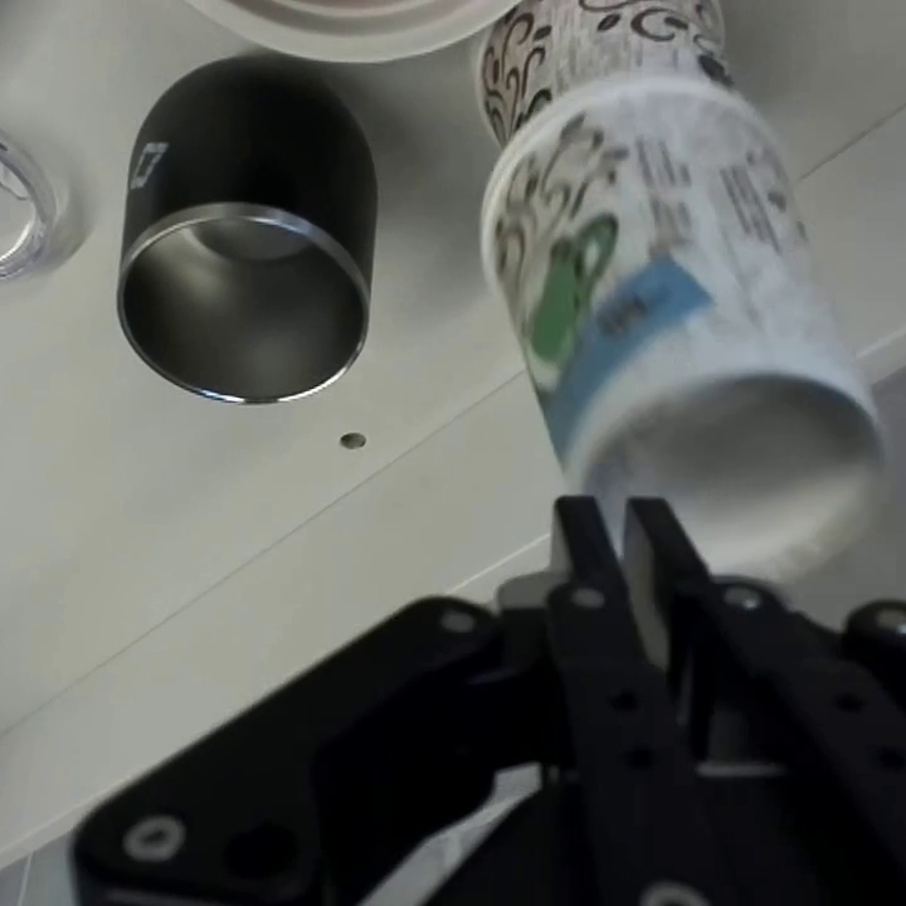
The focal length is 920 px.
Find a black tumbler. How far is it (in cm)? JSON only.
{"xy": [251, 196], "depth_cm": 28.1}
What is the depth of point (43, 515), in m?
0.55
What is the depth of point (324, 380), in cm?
33.0
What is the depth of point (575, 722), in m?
0.09
